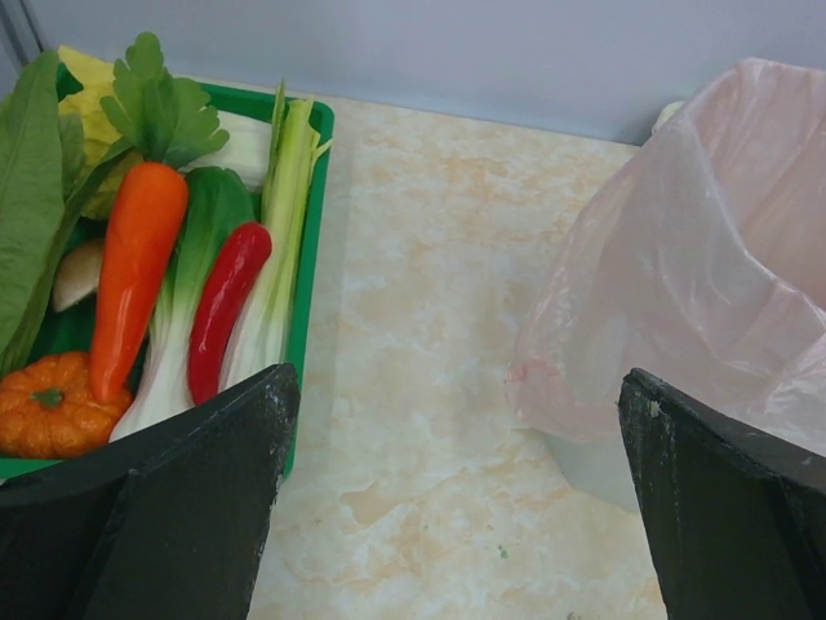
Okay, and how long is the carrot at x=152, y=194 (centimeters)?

My estimate is 16.1 centimeters.

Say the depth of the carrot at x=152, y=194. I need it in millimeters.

388 millimeters.

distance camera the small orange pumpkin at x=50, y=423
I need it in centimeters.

Looks like 33.8 centimeters.

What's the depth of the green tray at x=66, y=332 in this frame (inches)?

Approximately 16.1 inches.

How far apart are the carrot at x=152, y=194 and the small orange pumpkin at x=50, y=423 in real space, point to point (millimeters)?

Roughly 162 millimeters.

